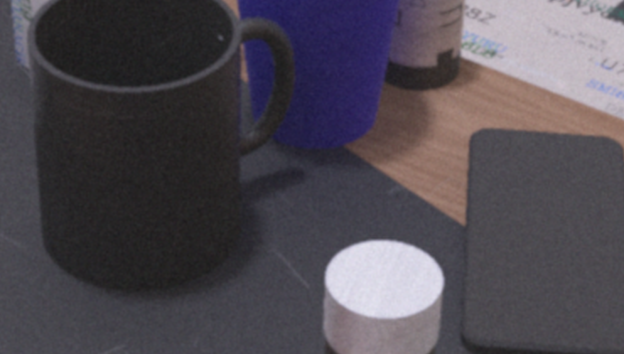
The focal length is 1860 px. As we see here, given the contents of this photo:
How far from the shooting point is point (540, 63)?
7.252ft

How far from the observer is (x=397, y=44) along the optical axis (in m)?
0.94

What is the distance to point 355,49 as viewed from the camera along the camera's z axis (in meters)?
0.87

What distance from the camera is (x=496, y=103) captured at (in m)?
0.94

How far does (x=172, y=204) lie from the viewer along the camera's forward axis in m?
0.80

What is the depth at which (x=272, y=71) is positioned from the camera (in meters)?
0.88

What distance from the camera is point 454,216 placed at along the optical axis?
0.87 meters
